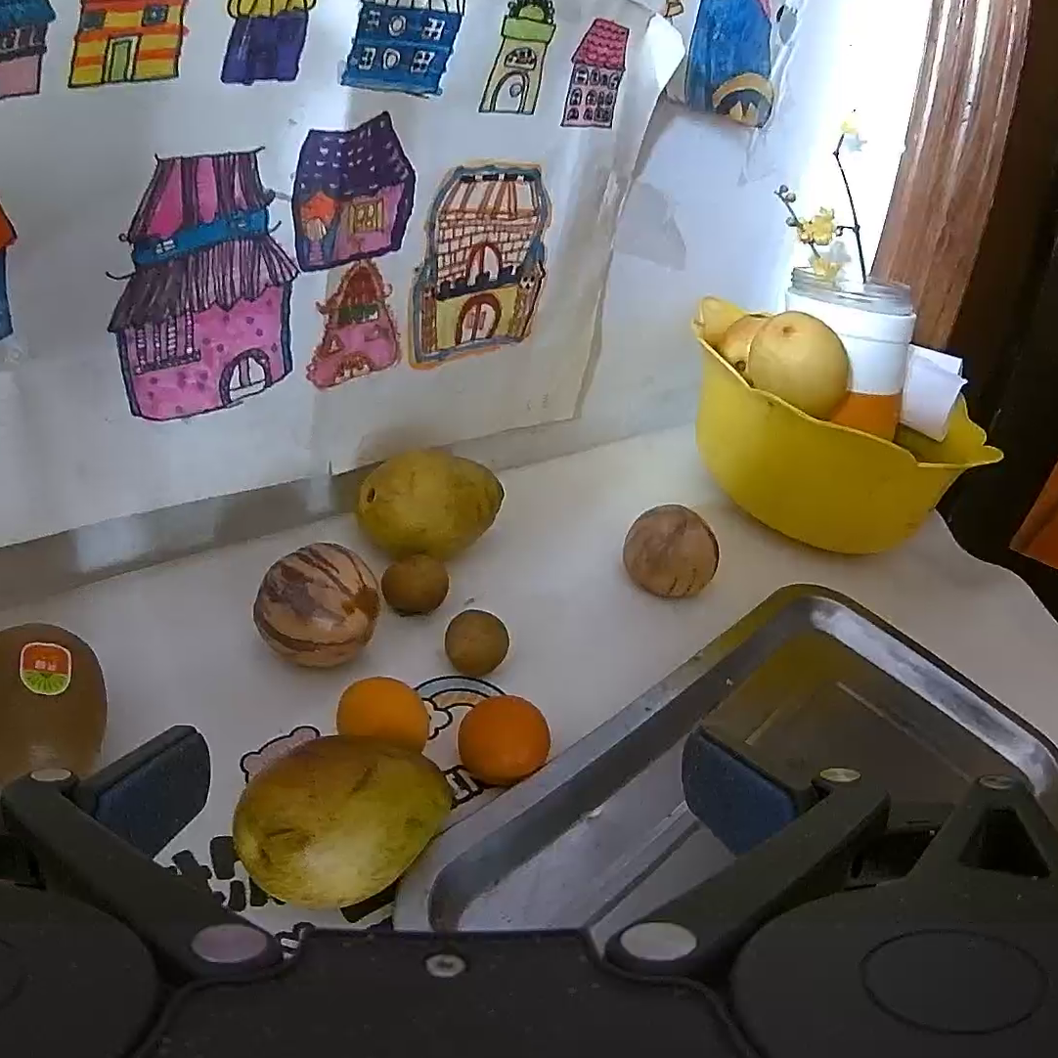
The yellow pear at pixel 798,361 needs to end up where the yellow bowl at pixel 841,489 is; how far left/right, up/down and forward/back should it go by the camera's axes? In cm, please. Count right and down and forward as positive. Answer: [+4.0, +6.1, +3.0]
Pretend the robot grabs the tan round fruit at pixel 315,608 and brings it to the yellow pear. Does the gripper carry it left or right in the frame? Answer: right
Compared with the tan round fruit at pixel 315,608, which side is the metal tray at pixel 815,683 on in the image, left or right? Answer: right
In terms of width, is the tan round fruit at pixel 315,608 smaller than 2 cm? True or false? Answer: false
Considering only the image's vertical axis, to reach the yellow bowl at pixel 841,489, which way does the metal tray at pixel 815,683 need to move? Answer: up
